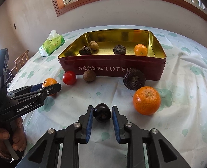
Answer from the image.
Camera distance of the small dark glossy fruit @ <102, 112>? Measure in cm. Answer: Around 10.8 centimetres.
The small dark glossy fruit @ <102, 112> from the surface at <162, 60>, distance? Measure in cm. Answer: I get 12.5 centimetres.
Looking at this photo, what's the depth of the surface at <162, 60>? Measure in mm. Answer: Estimated at 115 millimetres.
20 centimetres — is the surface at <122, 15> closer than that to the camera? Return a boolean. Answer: false
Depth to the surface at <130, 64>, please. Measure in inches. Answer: The surface at <130, 64> sits about 5.5 inches away.
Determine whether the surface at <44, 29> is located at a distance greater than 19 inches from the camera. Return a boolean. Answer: true
